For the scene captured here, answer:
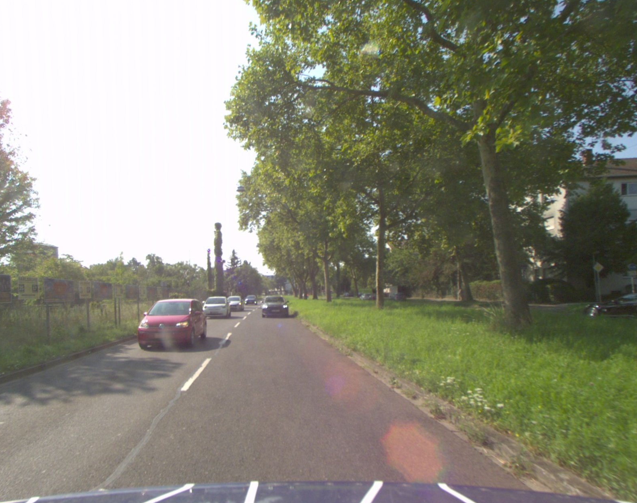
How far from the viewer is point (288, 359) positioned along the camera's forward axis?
9025 mm

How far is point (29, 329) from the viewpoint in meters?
8.91

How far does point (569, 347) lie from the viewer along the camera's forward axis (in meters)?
7.76

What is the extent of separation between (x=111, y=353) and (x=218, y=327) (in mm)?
7990

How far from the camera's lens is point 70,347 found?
30.6 feet

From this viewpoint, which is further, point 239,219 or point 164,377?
point 239,219

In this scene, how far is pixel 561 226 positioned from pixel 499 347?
135 ft

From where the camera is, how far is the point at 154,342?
9.60 metres

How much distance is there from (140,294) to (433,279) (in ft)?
172

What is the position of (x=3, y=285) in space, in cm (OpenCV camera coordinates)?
(-763, 76, 764)

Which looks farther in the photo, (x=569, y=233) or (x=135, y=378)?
(x=569, y=233)

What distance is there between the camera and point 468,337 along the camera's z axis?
32.1ft

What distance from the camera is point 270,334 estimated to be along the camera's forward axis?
14493 millimetres

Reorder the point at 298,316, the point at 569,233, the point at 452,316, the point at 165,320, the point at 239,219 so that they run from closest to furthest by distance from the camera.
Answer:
the point at 165,320 < the point at 452,316 < the point at 298,316 < the point at 239,219 < the point at 569,233

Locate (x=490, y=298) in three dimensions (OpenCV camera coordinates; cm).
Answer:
(1924, 577, 4657)

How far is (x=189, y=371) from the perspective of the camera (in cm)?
742

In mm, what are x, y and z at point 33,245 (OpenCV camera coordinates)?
(-13968, -396, 15901)

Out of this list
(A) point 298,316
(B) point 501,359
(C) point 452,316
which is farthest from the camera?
(A) point 298,316

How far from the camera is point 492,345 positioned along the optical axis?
902cm

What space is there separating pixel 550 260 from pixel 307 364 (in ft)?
134

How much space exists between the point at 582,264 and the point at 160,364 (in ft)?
136

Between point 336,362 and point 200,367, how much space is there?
126 inches
